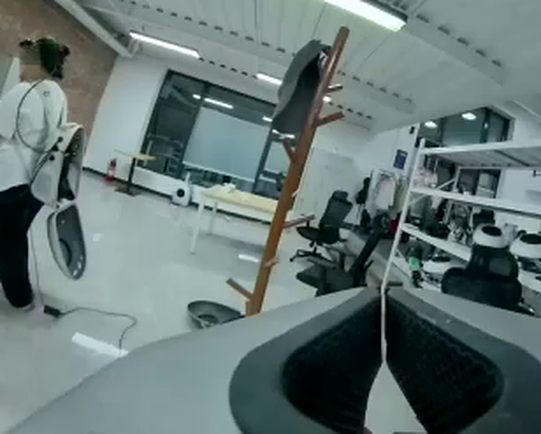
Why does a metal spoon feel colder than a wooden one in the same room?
Metal conducts heat away from your hand faster than wood does.
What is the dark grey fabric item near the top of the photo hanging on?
It is hanging on the wooden coat rack.
In terms of depth, which comes first from the camera: the surface at [248, 171] or the stand near [287, 197]?
The stand near [287, 197].
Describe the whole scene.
This is a bright indoor workspace with a shiny pale floor, white walls and strip lights on the ceiling. A wooden coat rack stands near the middle, with tables, black office chairs and white shelving behind it and to the right. A person in a white top and dark trousers stands at the left.
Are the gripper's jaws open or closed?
Closed or nearly closed
Measure the stand near [287, 197] to the surface at [383, 13], straight line. Use m.
1.62 m.
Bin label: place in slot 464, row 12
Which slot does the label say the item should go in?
The label says it should go in slot 464.
